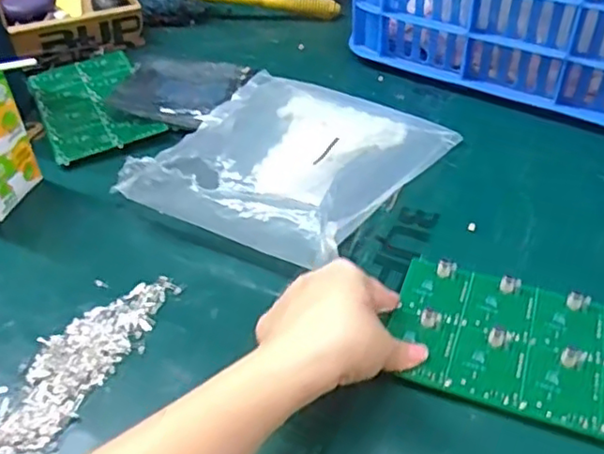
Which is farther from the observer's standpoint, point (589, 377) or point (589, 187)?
point (589, 187)

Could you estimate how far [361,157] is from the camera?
1.862 ft

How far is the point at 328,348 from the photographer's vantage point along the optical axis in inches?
12.23

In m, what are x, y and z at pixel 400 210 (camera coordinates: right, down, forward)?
(0.082, -0.014, 0.530)

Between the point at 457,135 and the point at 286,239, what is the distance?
0.726 ft

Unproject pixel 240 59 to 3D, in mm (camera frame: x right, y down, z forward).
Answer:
(-70, -191, 721)

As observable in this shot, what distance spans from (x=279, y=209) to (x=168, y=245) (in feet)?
0.369

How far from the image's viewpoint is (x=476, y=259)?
1.572 ft

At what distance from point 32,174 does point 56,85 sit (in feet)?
0.547

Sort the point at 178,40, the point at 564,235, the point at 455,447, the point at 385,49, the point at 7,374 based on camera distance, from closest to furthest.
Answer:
the point at 455,447
the point at 7,374
the point at 564,235
the point at 385,49
the point at 178,40

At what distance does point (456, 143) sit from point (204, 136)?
23.4 centimetres

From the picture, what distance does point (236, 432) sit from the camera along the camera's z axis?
28.8cm

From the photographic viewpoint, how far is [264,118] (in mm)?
620

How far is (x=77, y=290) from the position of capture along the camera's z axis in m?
0.476

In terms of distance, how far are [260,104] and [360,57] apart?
0.505 ft

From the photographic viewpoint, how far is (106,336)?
43.6cm

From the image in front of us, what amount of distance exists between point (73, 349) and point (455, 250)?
287mm

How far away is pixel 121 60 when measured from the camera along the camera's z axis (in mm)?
720

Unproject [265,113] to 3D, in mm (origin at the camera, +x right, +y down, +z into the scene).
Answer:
(-36, -113, 628)

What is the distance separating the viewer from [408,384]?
0.400 m

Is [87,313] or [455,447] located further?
[87,313]

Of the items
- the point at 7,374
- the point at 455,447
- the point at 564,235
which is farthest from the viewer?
the point at 564,235

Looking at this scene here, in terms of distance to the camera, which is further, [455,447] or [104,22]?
[104,22]
